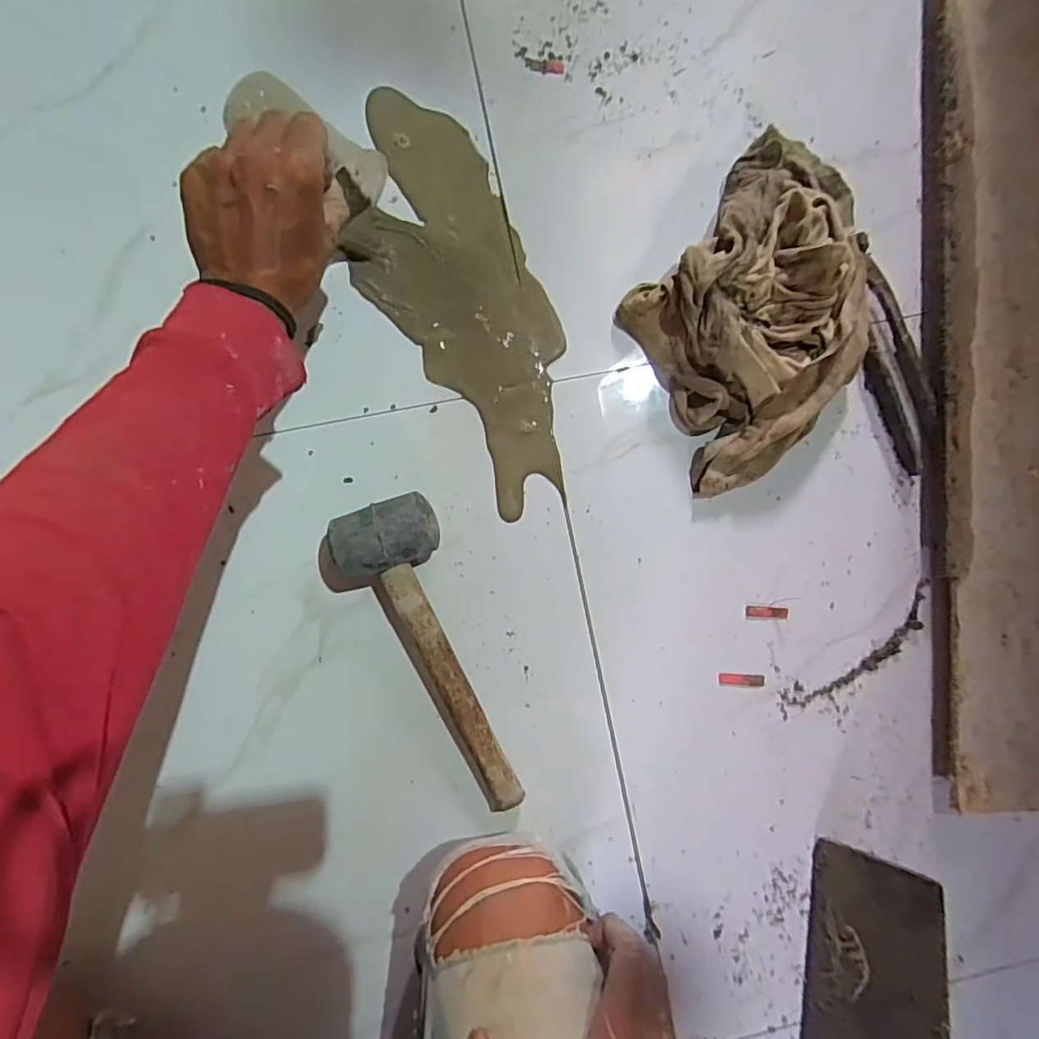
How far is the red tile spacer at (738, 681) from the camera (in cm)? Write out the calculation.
Opposite edges: (717, 679), (765, 682)
Actual size ≈ 4.3 cm
Size in the image = √((765 - 717)² + (682 - 679)²) = 48 px
Focal length ≈ 560 px
Depth = focal length × actual size / size in the image = 560 × 4.3 / 48 = 50.2 cm
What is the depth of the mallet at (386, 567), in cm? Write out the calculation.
Opposite edges: (396, 496), (496, 812)
Actual size ≈ 27.5 cm
Size in the image = √((496 - 396)² + (812 - 496)²) = 331 px
Depth = focal length × actual size / size in the image = 560 × 27.5 / 331 = 46.5 cm
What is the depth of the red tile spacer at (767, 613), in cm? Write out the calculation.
Opposite edges: (745, 612), (788, 613)
Actual size ≈ 4.0 cm
Size in the image = √((788 - 745)² + (613 - 612)²) = 43 px
Depth = focal length × actual size / size in the image = 560 × 4.0 / 43 = 52.1 cm
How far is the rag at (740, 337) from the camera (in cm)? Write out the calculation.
Opposite edges: (775, 129), (700, 498)
Actual size ≈ 33.3 cm
Size in the image = √((775 - 700)² + (498 - 129)²) = 377 px
Depth = focal length × actual size / size in the image = 560 × 33.3 / 377 = 49.5 cm
